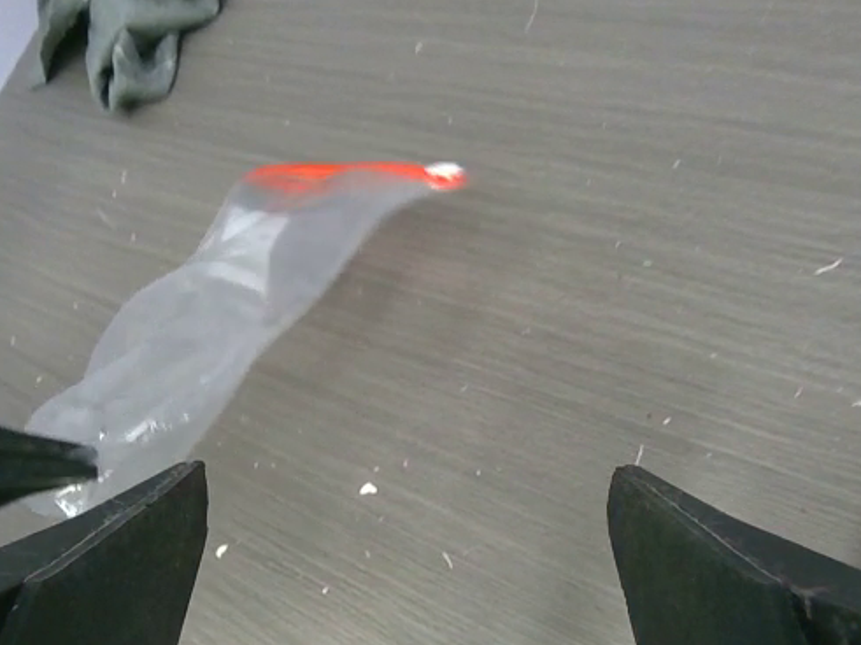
The orange strip lies to the gripper's left.
The remaining forward travel before the fingers are even with the orange strip is 34.8 cm.
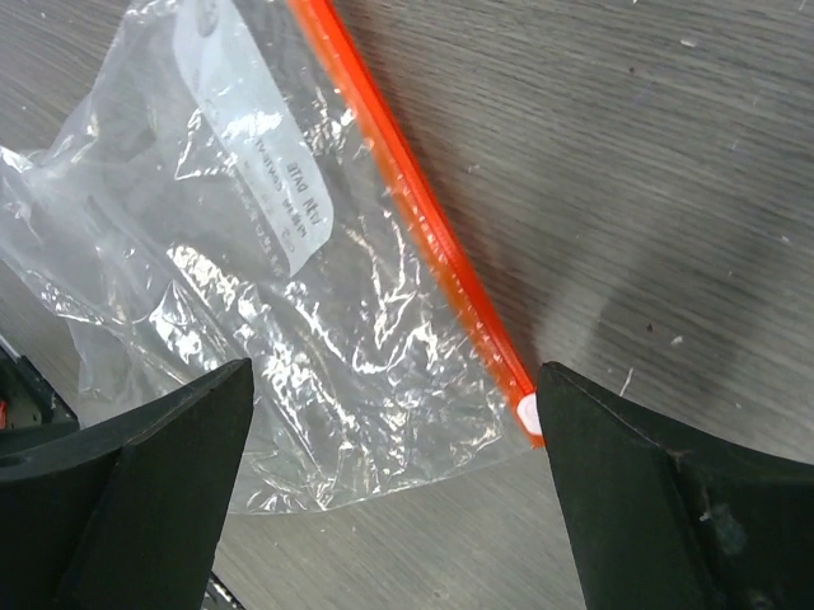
The orange strip @ (321,24) lies to the gripper's left.
The remaining forward travel before the fingers are even with the orange strip @ (321,24) is 13.4 cm.
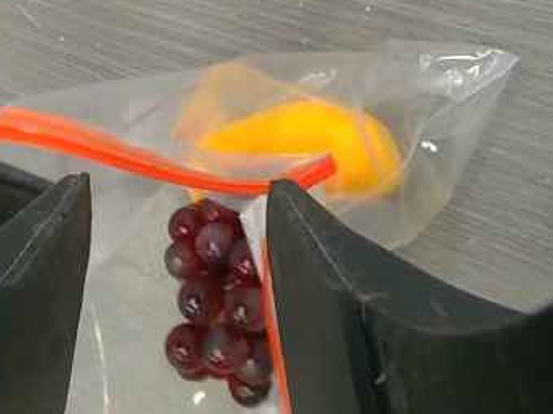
The smooth yellow fruit lies to the gripper's right.
The remaining forward travel before the fingers are even with the bag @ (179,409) is 3.1 cm.
